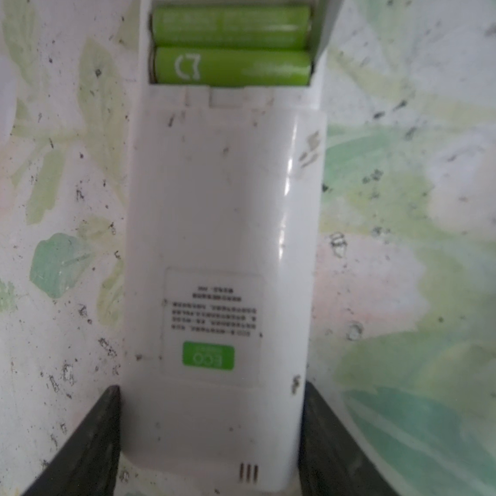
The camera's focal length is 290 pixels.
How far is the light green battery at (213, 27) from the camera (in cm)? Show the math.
True span ≈ 4.1 cm
Edges: (152, 27), (309, 27)
Span in the image = 309 − 152 = 157 px
Depth = focal length × true span / span in the image = 290 × 4.1 / 157 = 7.6 cm
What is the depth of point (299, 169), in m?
0.075
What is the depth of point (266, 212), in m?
0.076
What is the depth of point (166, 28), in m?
0.079
